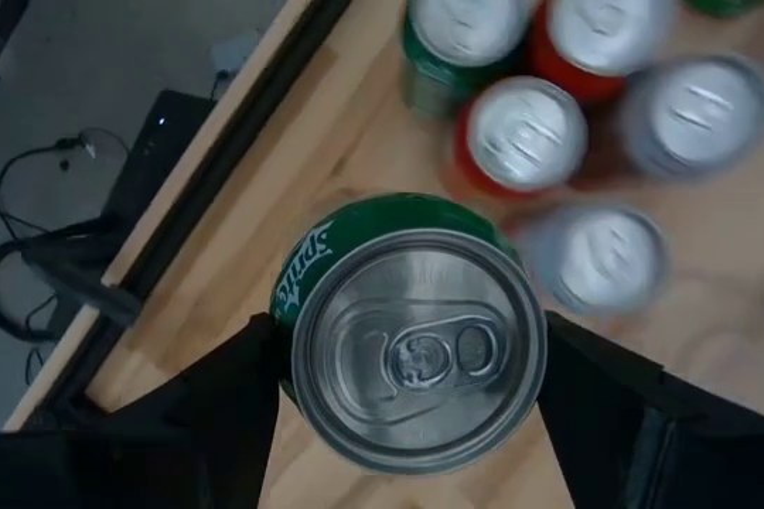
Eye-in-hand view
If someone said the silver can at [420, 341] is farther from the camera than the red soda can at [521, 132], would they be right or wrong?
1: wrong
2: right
1
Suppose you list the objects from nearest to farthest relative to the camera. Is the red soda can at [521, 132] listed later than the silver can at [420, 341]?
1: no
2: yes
2
